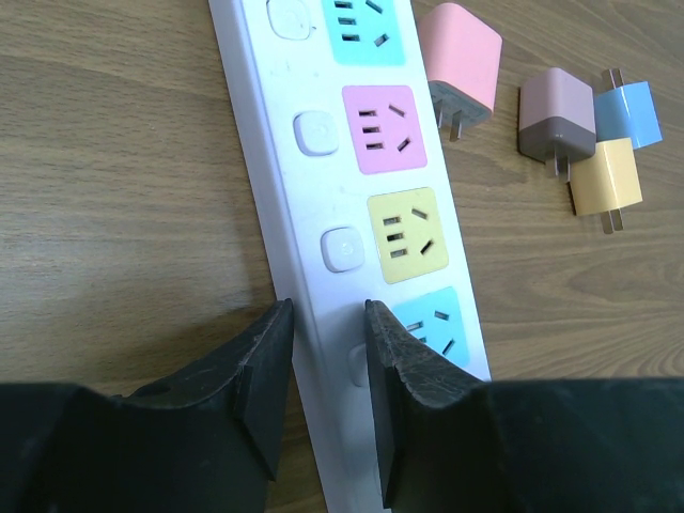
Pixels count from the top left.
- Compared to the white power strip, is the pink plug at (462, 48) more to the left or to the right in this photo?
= right
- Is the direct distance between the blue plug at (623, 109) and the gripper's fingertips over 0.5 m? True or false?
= false
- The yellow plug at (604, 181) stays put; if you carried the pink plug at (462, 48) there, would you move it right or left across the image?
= right
